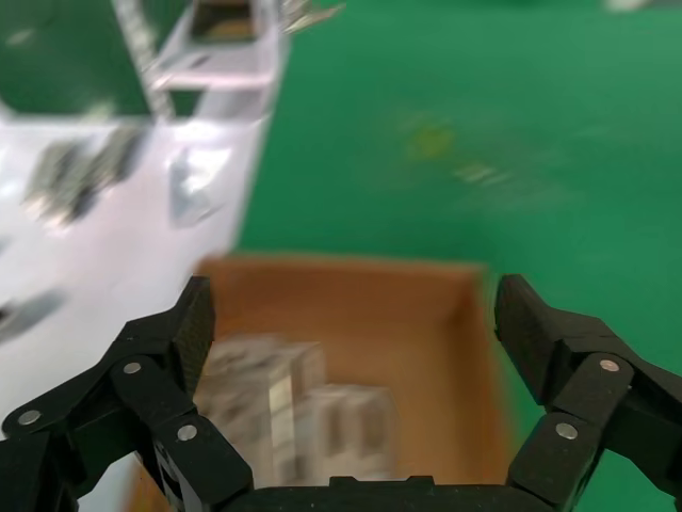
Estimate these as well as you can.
Q: What's the camera's distance to the spot at x=510, y=221? In millimetres, please.
A: 402
Q: how about the spot at x=6, y=155, is it farther than 430 mm from the camera
(Y/N)
A: Y
Q: For the spot at x=223, y=202 and the spot at x=510, y=406, how much farther from the camera is the first? In millimetres, please.
A: 200
